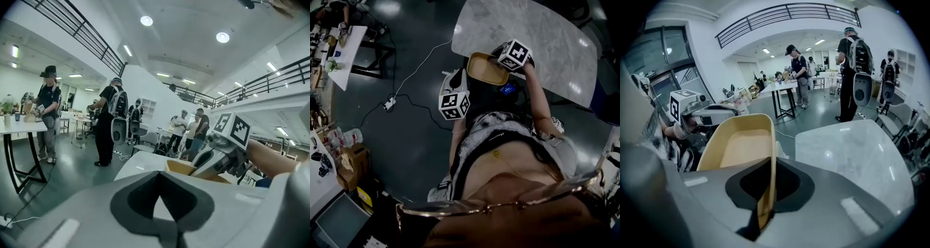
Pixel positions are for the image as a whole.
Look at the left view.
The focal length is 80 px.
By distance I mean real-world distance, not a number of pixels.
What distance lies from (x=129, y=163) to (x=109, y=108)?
976mm

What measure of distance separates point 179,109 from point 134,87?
2317 mm

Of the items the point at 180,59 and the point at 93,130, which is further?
the point at 180,59

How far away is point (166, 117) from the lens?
3.720m

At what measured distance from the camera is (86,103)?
525.2 centimetres

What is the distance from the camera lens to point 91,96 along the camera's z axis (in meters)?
5.276

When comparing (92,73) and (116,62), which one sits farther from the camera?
(116,62)

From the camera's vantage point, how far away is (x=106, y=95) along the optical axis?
117.9 cm

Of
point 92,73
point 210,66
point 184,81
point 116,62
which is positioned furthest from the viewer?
point 184,81

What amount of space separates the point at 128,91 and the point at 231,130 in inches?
169.69

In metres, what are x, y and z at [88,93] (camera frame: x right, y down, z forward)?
(-4.892, -2.325, 5.271)

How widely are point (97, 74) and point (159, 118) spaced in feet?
10.656

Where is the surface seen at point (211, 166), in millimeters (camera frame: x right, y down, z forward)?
(120, 89, 146)

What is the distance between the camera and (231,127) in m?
0.134

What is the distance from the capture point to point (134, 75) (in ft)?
12.706

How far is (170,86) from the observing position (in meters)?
5.222

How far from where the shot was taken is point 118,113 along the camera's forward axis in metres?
1.319
